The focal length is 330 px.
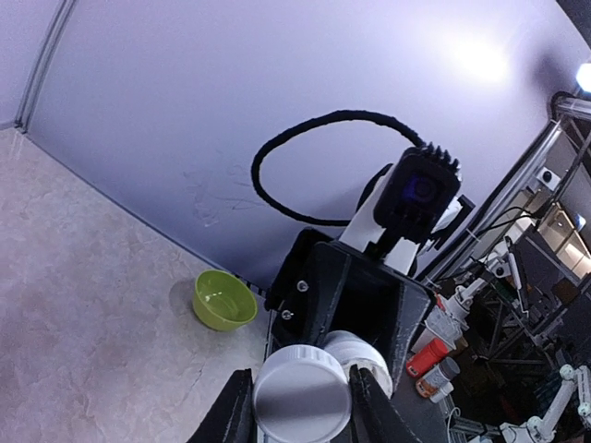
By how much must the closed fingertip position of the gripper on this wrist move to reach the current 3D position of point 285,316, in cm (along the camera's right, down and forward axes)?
(-0.7, 0.4, 9.1)

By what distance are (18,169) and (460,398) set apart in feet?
10.245

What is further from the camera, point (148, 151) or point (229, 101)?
point (148, 151)

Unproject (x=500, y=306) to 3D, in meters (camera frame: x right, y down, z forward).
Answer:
(2.455, 1.023, 3.322)

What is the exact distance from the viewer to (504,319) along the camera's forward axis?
324.3cm

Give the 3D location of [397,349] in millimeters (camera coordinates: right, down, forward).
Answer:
(46, 57, 135)

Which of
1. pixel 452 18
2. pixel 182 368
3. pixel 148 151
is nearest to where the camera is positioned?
pixel 182 368

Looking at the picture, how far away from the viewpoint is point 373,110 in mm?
582

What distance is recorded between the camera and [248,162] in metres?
0.631

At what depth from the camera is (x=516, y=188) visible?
1.997 ft

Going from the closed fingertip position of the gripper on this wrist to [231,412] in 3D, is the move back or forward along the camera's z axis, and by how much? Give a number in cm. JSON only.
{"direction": "back", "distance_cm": 2.5}

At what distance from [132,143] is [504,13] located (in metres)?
0.826

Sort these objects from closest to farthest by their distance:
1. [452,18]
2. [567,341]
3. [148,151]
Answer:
[452,18]
[148,151]
[567,341]

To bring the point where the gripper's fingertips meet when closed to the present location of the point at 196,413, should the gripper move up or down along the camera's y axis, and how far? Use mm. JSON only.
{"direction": "down", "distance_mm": 194}

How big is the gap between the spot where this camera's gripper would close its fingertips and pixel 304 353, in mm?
17

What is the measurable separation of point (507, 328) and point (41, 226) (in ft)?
13.801

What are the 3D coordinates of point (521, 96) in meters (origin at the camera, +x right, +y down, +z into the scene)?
(0.481, -0.269, 0.548)

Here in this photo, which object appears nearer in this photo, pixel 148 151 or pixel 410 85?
pixel 410 85

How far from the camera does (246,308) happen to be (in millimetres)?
546

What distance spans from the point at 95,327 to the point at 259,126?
44.6cm

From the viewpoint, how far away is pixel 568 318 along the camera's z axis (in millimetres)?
2415

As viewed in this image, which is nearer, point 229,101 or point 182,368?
point 182,368

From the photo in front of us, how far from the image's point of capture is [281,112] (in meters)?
0.589

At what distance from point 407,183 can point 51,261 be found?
47.5 cm

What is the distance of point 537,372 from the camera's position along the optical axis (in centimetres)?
234.6

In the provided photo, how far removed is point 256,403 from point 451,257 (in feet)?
2.303

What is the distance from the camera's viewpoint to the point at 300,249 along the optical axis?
0.201 metres
